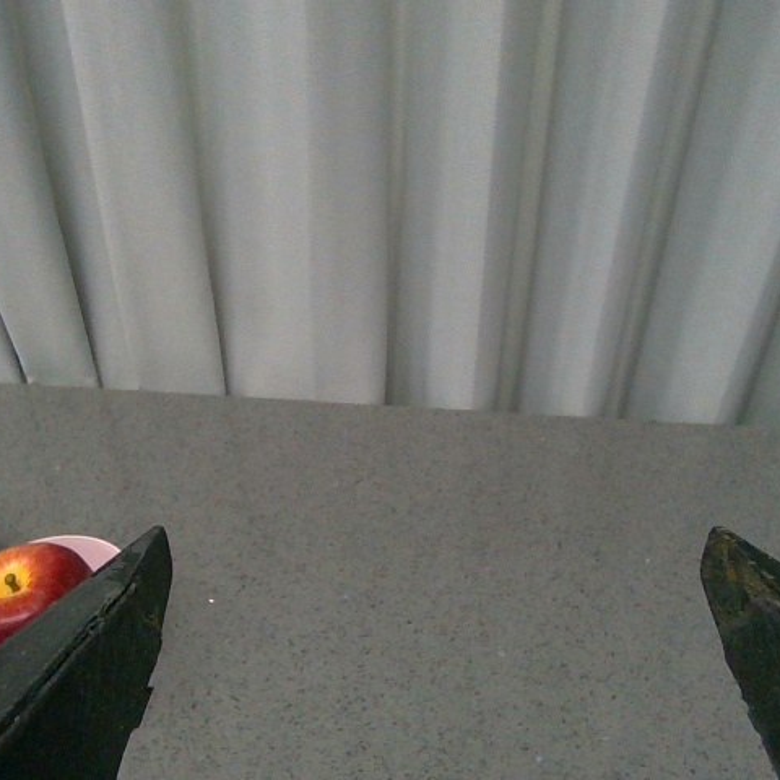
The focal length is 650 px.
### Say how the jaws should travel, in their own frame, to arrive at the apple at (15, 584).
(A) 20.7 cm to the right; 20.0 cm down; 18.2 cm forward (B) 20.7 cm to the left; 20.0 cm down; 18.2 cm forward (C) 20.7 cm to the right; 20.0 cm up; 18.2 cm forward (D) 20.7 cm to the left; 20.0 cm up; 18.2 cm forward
B

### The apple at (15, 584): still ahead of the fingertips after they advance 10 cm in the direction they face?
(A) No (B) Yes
B

